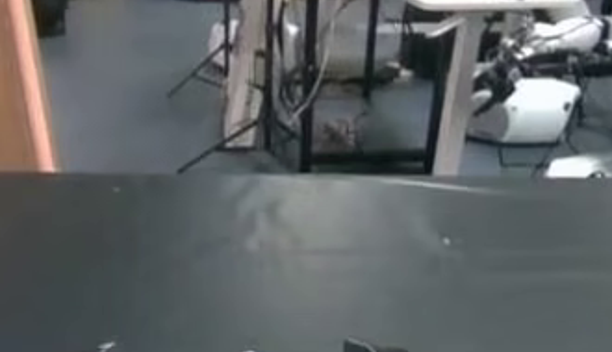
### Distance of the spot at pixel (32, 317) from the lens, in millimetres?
373

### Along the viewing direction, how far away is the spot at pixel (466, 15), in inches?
58.2

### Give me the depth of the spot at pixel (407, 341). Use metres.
0.381

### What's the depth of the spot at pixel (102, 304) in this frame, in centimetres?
39.0

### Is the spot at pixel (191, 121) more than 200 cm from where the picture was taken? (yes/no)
yes

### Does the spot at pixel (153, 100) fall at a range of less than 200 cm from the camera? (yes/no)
no

